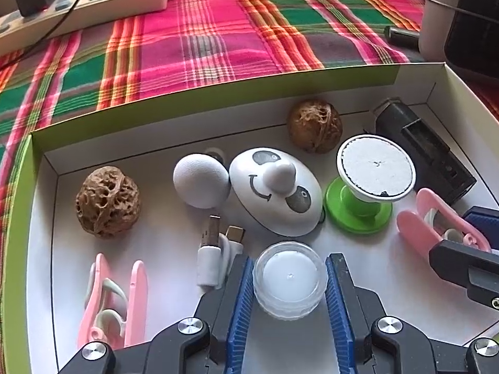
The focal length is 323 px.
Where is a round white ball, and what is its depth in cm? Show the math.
Pixel: (200, 179)
Opposite edges: (173, 181), (230, 181)
Size in pixels = 230 - 173 = 57 px
True size ≈ 2.5 cm
Distance from the camera = focal length × true size / size in pixels = 323 × 2.5 / 57 = 14.2 cm
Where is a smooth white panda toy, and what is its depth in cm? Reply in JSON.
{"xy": [275, 190], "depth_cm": 12.8}
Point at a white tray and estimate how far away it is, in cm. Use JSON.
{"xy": [456, 98], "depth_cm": 17.5}
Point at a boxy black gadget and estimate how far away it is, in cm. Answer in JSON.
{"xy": [424, 145], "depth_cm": 15.1}
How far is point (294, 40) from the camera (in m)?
0.237
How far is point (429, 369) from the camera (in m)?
0.060
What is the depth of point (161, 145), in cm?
15.6
